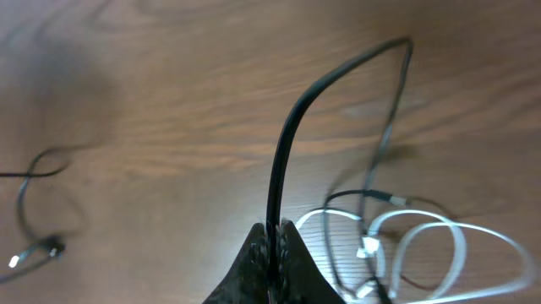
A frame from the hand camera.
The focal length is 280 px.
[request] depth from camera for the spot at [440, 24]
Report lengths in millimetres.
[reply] 279 millimetres or so.
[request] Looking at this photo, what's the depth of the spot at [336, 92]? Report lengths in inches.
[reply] I'd say 12.1 inches.
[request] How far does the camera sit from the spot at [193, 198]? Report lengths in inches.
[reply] I'd estimate 14.1 inches.
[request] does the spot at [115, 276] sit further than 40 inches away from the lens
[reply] No.
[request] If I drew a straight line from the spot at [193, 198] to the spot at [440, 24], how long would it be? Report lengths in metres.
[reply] About 0.346 metres.
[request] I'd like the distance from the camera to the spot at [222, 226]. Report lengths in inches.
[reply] About 13.7 inches from the camera.
